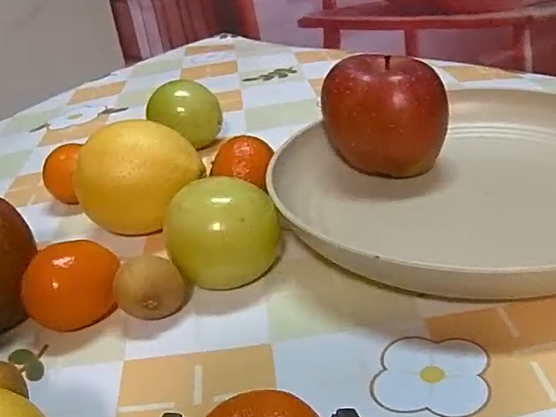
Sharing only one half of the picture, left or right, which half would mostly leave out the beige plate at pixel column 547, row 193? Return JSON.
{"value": "left"}
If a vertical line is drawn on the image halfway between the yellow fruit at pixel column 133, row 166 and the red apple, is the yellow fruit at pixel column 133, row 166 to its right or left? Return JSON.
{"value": "left"}
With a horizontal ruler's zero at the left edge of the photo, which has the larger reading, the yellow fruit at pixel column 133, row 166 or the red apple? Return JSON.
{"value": "the red apple"}
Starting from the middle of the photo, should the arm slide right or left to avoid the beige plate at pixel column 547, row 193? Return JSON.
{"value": "left"}
